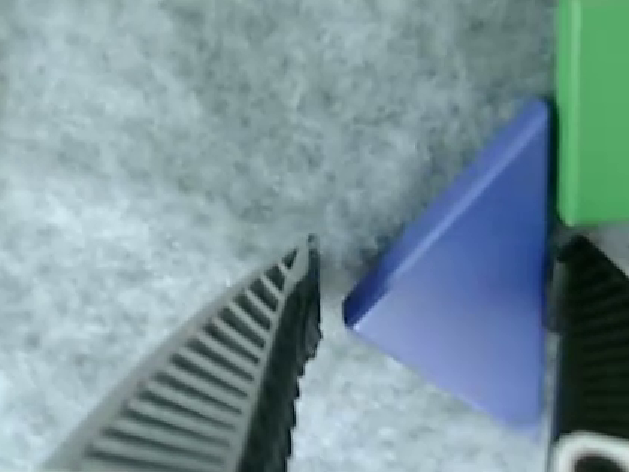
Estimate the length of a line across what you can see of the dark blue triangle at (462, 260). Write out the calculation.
Physical size ≈ 2.9 cm
Edge pixels: (381, 258), (547, 264)
Apparent size = √((547 - 381)² + (264 - 258)²) = 166 px
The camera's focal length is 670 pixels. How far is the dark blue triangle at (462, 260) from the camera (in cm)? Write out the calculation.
Distance = focal length · physical size / apparent size = 670 · 2.9 / 166 = 11.7 cm
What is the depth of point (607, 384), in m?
0.089
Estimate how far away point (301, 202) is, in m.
0.118
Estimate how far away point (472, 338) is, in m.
0.120
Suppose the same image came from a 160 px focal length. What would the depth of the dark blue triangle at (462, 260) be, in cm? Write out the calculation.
Distance = focal length · physical size / apparent size = 160 · 2.9 / 166 = 2.8 cm
